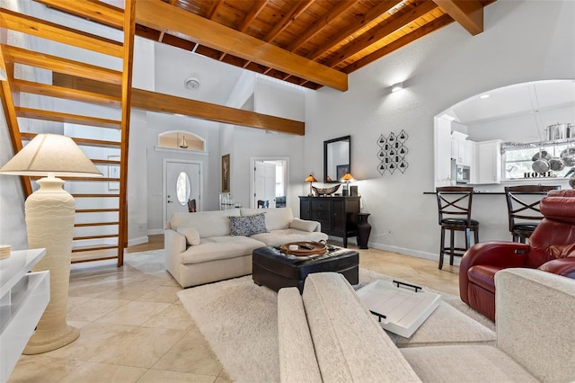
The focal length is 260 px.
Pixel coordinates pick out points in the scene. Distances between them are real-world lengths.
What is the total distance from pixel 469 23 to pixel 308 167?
3825 mm

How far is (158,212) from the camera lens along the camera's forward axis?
22.8ft

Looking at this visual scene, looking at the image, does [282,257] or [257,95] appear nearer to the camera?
[282,257]

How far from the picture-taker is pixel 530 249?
215cm

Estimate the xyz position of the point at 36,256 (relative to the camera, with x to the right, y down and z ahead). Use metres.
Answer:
(-1.20, 0.31, 1.23)

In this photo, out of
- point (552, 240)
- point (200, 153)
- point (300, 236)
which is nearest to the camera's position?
point (552, 240)

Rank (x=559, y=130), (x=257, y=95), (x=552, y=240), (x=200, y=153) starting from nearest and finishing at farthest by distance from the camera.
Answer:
(x=552, y=240), (x=559, y=130), (x=257, y=95), (x=200, y=153)

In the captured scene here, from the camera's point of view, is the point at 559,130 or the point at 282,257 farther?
the point at 559,130

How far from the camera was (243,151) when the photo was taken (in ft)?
22.1

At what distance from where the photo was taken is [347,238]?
196 inches

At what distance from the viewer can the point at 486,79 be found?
342 centimetres

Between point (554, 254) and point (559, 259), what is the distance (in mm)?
304

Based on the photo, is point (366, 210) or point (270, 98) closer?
point (366, 210)

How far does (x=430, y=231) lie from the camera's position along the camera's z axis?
13.2 ft

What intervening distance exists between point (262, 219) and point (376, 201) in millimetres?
2246

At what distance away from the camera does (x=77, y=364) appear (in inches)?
62.2

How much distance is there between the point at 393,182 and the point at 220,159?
517 centimetres

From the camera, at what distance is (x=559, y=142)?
15.3ft

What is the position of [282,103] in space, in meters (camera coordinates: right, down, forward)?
(-0.12, -2.17, 6.42)

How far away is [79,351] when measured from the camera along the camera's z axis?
1.72m

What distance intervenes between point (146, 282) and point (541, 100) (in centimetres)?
736

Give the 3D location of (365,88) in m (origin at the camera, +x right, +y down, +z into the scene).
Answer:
(1.49, -1.97, 4.96)

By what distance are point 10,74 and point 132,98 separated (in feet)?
7.84
